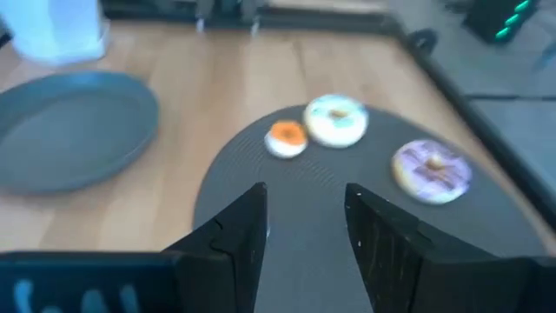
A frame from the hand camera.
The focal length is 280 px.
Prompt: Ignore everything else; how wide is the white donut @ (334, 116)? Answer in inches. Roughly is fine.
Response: Approx. 3 inches

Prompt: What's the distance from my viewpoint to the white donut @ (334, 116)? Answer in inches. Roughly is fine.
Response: Approx. 14 inches

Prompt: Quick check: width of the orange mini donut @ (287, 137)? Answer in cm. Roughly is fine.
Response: Approx. 5 centimetres

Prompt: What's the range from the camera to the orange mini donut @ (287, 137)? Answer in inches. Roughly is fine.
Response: Approx. 13 inches

